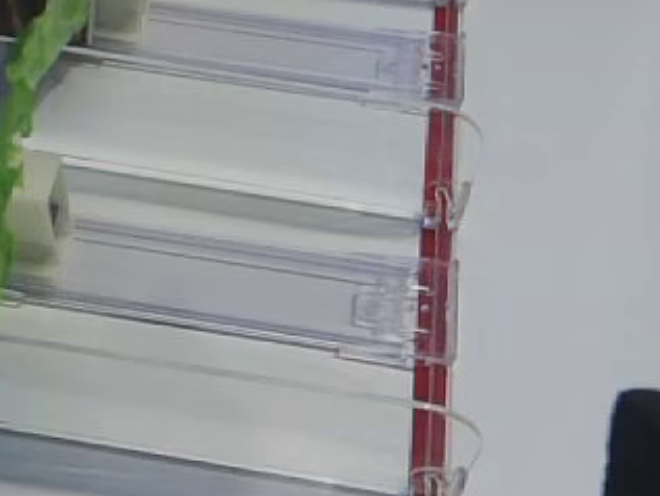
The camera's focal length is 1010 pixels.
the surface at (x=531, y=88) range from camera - 411 mm
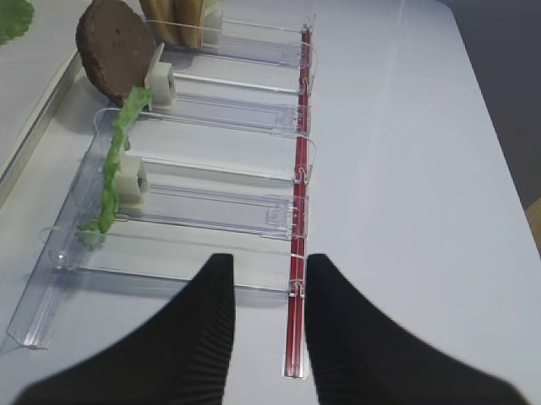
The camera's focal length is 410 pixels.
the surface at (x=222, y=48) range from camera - 465 mm
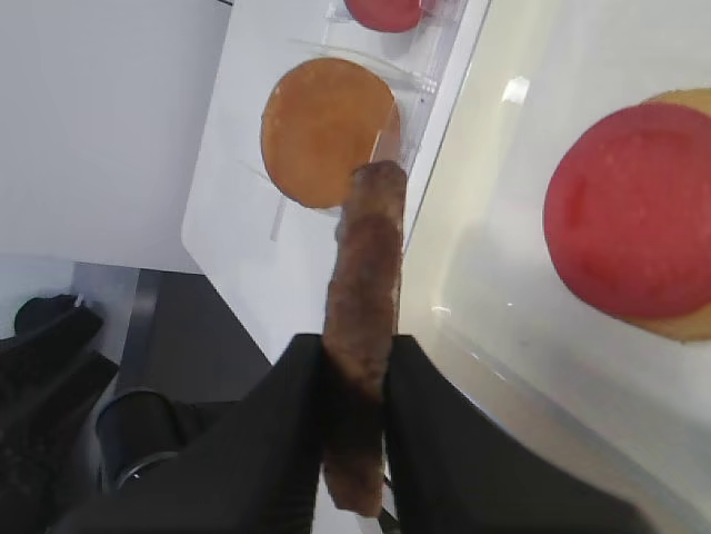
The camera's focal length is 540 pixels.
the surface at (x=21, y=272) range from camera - 1276 mm
